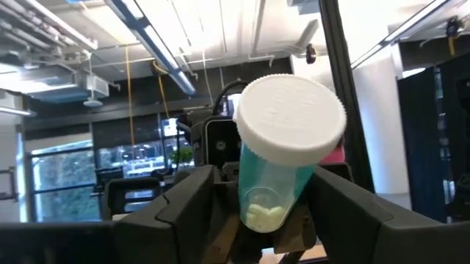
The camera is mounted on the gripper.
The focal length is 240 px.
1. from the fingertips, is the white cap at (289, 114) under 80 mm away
Yes
